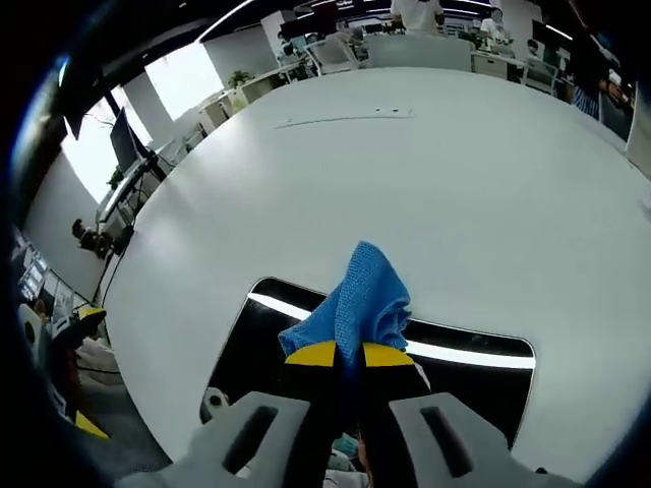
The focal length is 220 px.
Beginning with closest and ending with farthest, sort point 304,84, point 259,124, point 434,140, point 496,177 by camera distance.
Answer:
point 496,177 < point 434,140 < point 259,124 < point 304,84

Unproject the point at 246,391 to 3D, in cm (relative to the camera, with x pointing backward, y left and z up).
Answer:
(-12.6, 6.8, -11.2)

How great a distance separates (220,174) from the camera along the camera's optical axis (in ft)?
1.177

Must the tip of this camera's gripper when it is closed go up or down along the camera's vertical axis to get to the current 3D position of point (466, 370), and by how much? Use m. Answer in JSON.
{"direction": "down", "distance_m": 0.023}

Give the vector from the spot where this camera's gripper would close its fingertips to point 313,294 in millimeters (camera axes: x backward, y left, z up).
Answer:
(-34, 28, 18)

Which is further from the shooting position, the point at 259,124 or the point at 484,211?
the point at 259,124

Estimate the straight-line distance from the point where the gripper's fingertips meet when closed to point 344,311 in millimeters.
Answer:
31

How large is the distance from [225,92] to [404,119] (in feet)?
16.415

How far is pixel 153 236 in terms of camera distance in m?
0.324

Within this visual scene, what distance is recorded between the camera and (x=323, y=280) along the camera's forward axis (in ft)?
0.563

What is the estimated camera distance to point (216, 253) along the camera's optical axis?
229 millimetres

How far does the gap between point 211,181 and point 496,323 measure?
46.9cm

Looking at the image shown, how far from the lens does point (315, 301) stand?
6.21 inches

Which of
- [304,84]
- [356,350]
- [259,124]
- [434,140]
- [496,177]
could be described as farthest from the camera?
[304,84]

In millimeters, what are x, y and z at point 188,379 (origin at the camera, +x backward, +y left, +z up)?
(-144, 145, -132)

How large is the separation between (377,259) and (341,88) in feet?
2.034

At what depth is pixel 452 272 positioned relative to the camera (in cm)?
14.7

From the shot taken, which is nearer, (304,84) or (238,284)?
(238,284)

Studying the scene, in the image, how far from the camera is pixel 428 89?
39.4 cm

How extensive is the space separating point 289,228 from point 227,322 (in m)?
0.114

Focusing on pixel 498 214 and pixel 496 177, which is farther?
pixel 496 177

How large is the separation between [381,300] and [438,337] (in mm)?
50

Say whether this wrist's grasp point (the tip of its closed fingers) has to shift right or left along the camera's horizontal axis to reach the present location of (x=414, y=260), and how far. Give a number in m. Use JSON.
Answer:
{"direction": "right", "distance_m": 0.051}

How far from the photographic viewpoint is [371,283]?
0.378ft

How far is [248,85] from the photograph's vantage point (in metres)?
2.749

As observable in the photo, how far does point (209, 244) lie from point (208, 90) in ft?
17.407

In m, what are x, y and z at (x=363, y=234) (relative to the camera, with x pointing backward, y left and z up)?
(-0.189, -0.025, 0.011)
